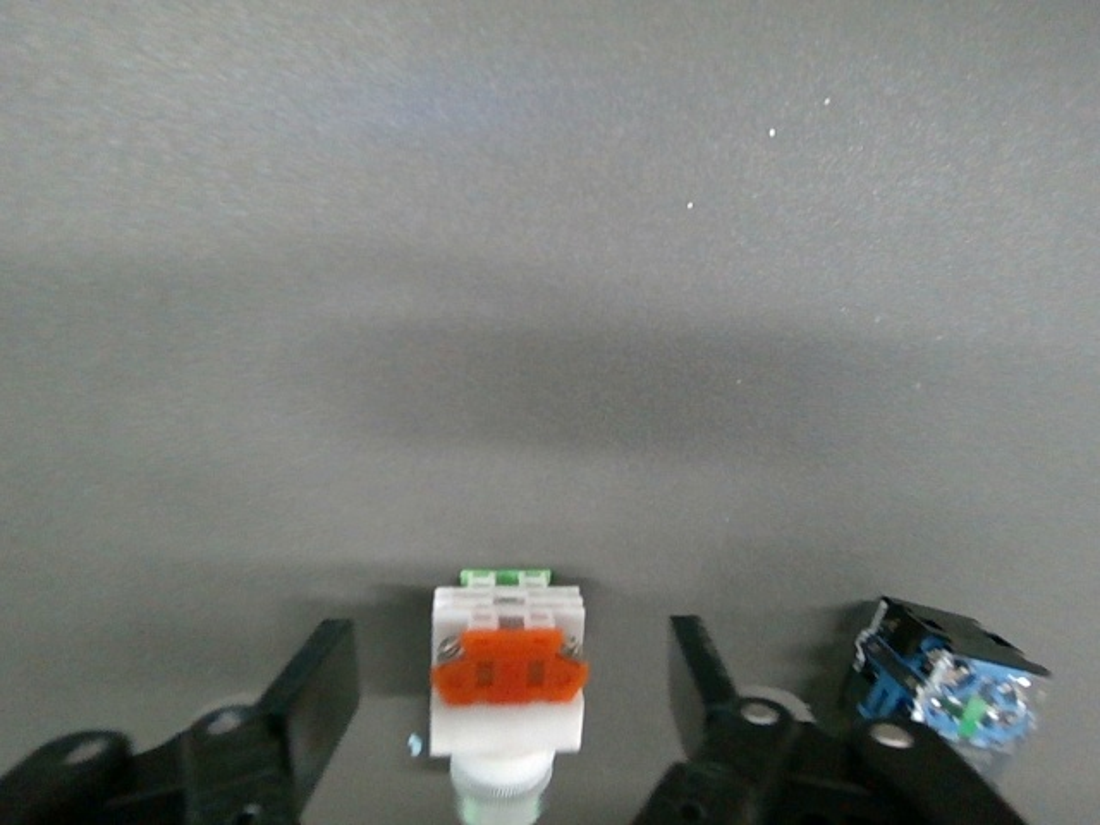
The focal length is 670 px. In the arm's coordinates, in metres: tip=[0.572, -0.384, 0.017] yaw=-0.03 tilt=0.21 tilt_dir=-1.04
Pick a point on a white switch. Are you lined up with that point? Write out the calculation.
White switch: pixel (509, 672)
Spot straight below the gripper: (513, 671)
Error right in the image ≈ -0.001 m
Error up in the image ≈ 0.007 m
Image right, in the arm's axes = (cos(yaw), sin(yaw)) = (cos(-0.03), sin(-0.03)) = (1.000, -0.030)
Image up, in the arm's axes = (-sin(yaw), cos(yaw)) = (0.030, 1.000)
Move = error right × image right + error up × image up = -0.001 × (1.000, -0.030) + 0.007 × (0.030, 1.000) = (-0.001, 0.007) m
Target = tip + move = (0.572, -0.384) + (-0.001, 0.007) = (0.571, -0.377) m
Distance to move = √((-0.001)² + 0.007²) = 0.007 m
Lined up (within 0.02 m)? 0.007 < 0.02, so yes
